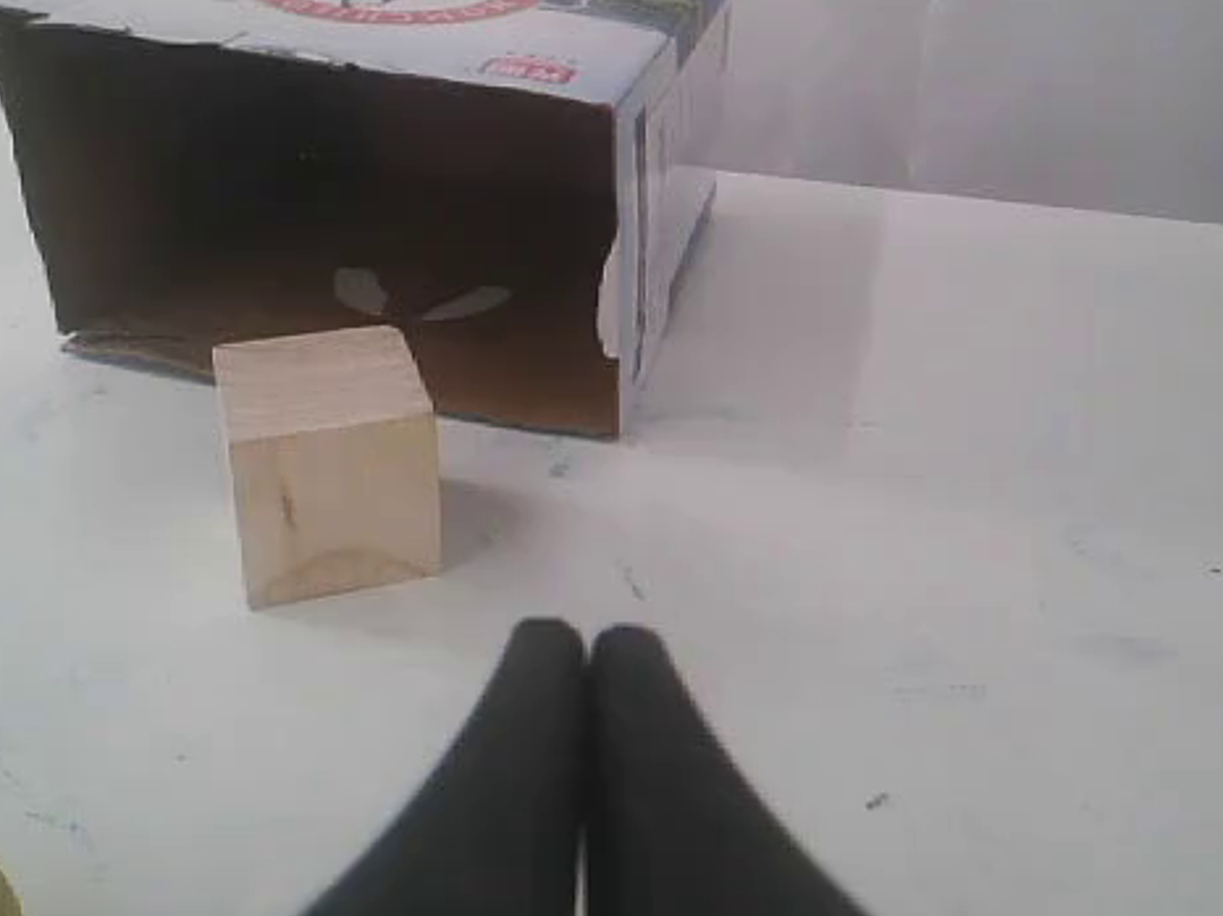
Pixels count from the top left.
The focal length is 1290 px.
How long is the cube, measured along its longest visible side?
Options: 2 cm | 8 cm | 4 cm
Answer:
8 cm
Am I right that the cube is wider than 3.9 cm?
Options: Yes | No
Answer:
Yes
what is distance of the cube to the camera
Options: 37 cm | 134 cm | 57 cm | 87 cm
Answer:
37 cm
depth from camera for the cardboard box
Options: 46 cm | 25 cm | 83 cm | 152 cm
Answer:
46 cm
